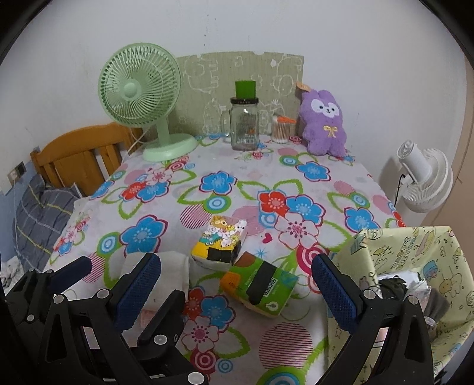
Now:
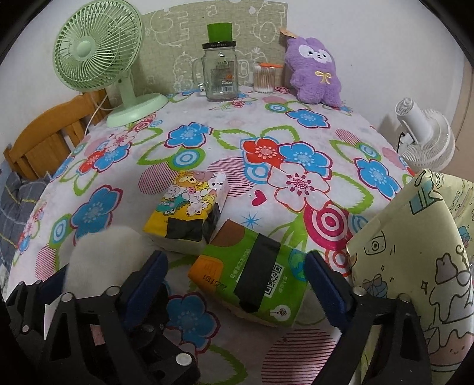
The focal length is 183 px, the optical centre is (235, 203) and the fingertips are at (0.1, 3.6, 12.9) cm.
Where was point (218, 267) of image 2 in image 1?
[238, 278]
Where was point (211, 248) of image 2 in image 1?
[235, 268]
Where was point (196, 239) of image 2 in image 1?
[226, 261]
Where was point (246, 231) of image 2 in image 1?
[256, 259]
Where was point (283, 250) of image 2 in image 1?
[278, 271]
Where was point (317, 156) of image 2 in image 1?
[314, 207]
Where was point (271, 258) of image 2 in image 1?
[270, 275]
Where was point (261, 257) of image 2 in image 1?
[264, 274]
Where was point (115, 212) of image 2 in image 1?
[162, 238]
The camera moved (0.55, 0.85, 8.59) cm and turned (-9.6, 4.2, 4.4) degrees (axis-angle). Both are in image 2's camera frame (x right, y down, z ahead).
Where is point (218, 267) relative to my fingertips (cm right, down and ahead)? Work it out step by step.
Match in image 1: (238, 278)
Lens distortion: too large to triangulate
Depth ≈ 10.7 cm
Right of the camera ≈ -1.1 cm
Down from the camera ≈ 3.9 cm
Offset = (right, down, depth) - fingertips = (-1.1, 3.9, 10.7) - (0.1, 3.6, 12.9) = (-1.2, 0.3, -2.2) cm
Between the fingers? yes
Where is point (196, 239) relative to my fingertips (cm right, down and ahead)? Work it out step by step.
Match in image 1: (226, 261)
Lens distortion: small
Without the rotation = (226, 261) rotated by (9.6, -4.2, -4.4) degrees = (216, 230)
Disparity in x = 216 - 196 = 20 px
Pixels from centre = 216 - 235 = -19 px
Depth = (focal length × move right - pixels from centre × move ahead) / disparity = (183 × 0.55 - (-19) × 8.59) / 20 = (100.65 - (-163.21)) / 20 = 263.86 / 20 = 13.2 cm
Right of the camera = (x - centre x) × depth / focal length = (196 - 235) × 13.2 / 183 = -2.8 cm
Down from the camera = (y - centre y) × depth / focal length = (239 - 203) × 13.2 / 183 = 2.6 cm
Offset = (right, down, depth) - fingertips = (-2.8, 2.6, 13.2) - (0.1, 3.6, 12.9) = (-2.9, -1.0, 0.3) cm
Between the fingers? maybe
